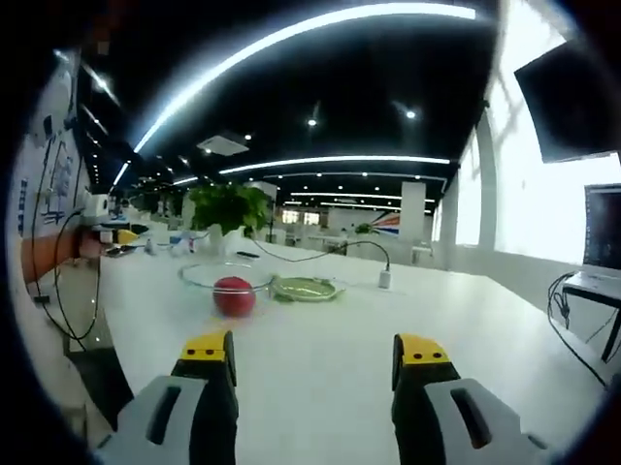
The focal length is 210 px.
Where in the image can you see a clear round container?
[199,276]

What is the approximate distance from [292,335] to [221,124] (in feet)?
13.589

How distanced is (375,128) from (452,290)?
3266mm

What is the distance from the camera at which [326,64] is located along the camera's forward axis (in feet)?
5.890

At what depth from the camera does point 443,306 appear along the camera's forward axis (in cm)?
42.1

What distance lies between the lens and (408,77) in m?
1.749

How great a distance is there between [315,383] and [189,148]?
17.614 feet

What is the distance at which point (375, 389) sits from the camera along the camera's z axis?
15.7cm

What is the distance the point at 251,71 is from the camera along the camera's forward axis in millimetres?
1887

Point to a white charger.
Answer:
(385, 279)

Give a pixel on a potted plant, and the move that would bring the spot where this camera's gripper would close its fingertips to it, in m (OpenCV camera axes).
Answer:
[228,209], offset (-0.369, -0.166, 0.592)

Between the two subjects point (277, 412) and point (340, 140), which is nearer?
point (277, 412)

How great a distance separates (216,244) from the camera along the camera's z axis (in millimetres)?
777

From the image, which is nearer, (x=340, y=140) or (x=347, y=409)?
(x=347, y=409)

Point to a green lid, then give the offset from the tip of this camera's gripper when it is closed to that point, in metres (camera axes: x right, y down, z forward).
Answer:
[305, 288], offset (-0.055, 0.068, 0.374)

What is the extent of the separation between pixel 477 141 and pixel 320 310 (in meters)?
3.113

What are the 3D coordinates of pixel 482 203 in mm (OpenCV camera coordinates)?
(1995, -437, 1969)

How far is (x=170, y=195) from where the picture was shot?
180.65 inches

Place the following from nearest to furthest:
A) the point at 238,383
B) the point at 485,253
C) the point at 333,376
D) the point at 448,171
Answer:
the point at 238,383 < the point at 333,376 < the point at 485,253 < the point at 448,171

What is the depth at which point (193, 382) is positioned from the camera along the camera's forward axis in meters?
0.050

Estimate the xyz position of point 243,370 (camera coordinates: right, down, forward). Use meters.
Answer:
(-0.081, 0.134, 0.166)

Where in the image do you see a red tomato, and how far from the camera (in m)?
[233,296], 0.276 m
